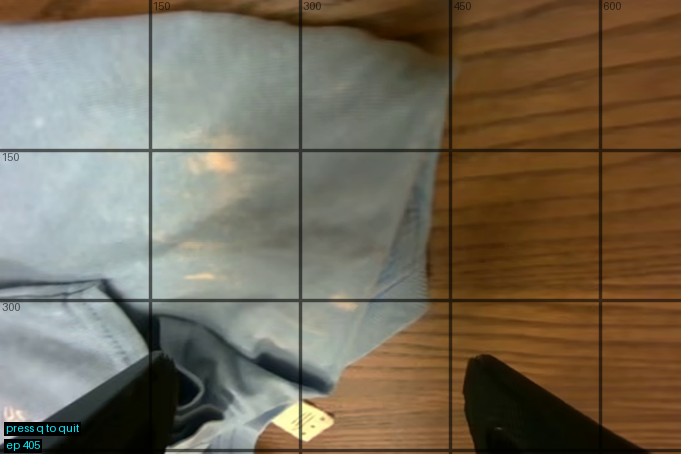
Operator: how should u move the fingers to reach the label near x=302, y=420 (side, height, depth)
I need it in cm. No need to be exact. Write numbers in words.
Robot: one centimetre to the left / eleven centimetres down / eight centimetres forward
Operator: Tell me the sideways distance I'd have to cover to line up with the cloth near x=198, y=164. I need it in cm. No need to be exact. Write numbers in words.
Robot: four centimetres to the left
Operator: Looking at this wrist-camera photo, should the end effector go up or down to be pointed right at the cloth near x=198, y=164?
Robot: up
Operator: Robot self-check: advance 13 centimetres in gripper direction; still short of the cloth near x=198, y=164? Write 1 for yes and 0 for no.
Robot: 0
